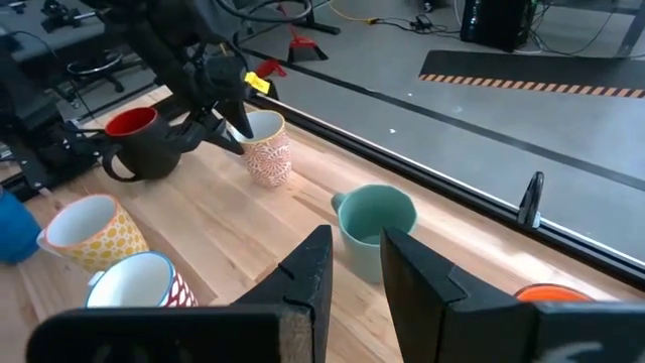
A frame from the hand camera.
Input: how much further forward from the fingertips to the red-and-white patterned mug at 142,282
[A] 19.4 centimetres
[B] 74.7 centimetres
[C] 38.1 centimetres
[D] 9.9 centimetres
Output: [A]
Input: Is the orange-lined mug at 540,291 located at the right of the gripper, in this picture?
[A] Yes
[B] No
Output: [A]
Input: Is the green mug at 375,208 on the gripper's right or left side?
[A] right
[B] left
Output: [A]
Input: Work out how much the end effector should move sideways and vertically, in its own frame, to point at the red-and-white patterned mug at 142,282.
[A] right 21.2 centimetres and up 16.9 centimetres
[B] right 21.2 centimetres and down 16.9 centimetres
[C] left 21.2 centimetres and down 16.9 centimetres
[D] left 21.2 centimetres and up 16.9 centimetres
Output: [C]
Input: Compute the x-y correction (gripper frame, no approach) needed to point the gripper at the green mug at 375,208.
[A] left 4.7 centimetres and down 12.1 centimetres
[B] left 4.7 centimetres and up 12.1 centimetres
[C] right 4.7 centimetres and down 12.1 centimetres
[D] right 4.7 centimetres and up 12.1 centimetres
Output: [C]
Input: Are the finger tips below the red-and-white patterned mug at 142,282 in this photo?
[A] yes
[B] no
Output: [B]
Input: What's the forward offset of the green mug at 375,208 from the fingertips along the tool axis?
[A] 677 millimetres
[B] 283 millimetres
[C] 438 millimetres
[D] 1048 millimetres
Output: [B]
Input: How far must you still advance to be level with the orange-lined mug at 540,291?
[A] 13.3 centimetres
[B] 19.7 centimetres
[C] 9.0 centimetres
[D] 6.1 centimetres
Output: [A]
